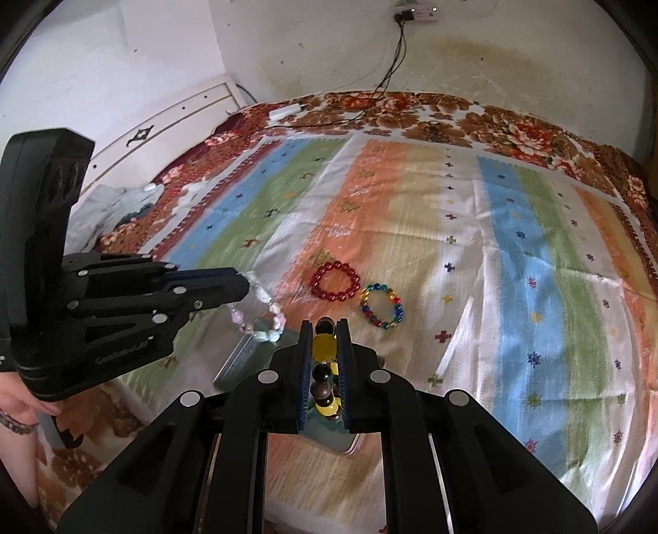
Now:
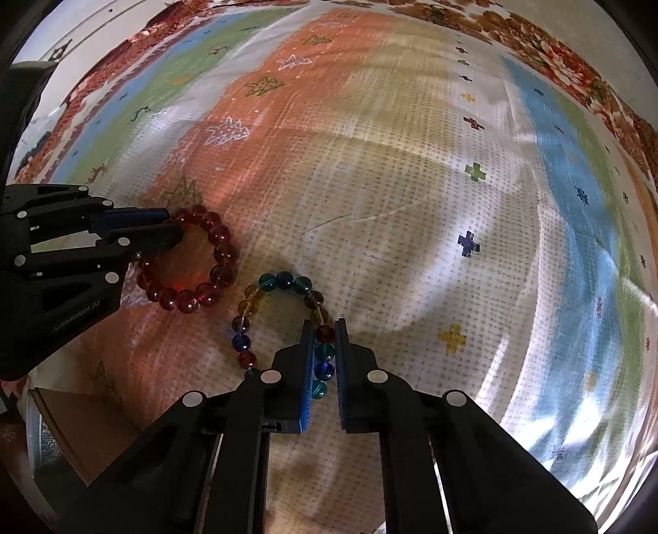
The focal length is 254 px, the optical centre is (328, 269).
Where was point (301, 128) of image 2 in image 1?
[374, 230]
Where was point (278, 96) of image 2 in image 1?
[359, 213]
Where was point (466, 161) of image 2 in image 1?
[446, 236]
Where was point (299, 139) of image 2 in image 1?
[375, 235]
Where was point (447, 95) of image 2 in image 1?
[438, 204]
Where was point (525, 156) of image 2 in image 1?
[481, 225]
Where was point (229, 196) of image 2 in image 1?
[349, 259]
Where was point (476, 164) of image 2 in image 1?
[451, 236]
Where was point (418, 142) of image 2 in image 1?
[425, 232]
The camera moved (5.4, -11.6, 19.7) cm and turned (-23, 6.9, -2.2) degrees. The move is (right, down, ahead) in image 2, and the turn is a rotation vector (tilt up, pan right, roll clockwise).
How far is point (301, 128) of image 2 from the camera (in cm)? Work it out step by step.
In image 1: (374, 230)
Lens distortion: too large to triangulate
Depth ~ 16.2 cm
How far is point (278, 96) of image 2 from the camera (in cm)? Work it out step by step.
In image 1: (359, 213)
Lens distortion: too large to triangulate
Depth ~ 17.9 cm
